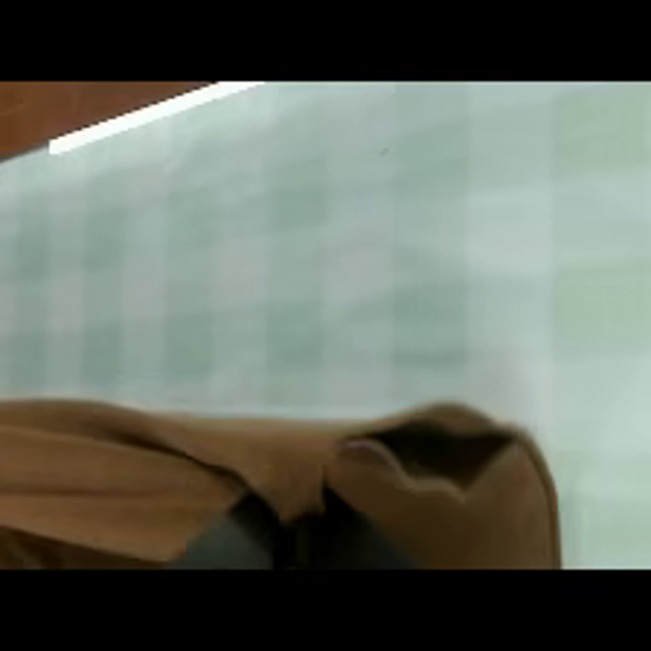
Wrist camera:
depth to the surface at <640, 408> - 10.9 inches
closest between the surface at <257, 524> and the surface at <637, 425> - The surface at <257, 524>
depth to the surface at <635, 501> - 10.8 inches
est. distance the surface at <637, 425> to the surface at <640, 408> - 0.3 inches
